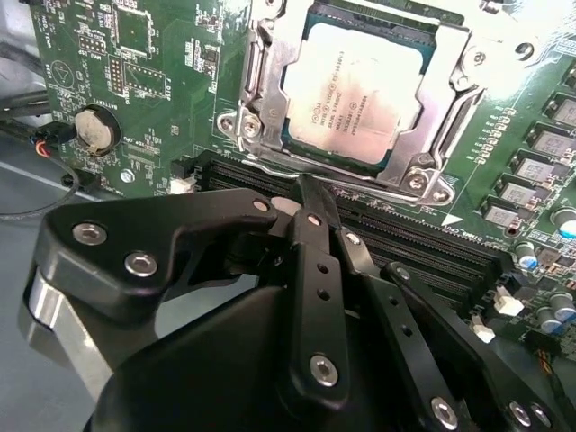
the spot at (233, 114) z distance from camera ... 152 mm
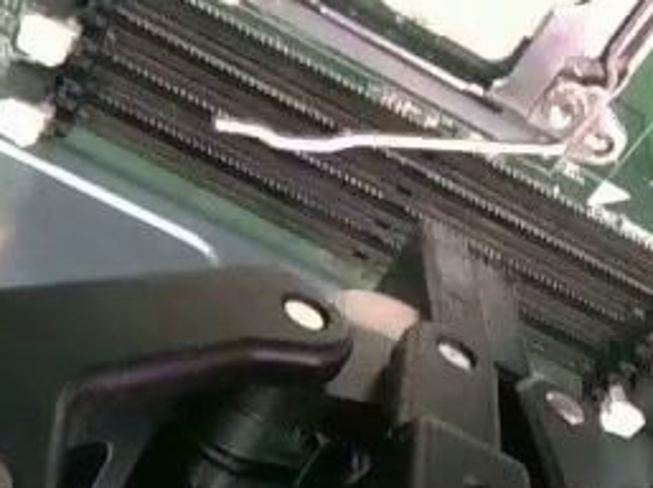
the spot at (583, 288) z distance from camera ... 228 mm
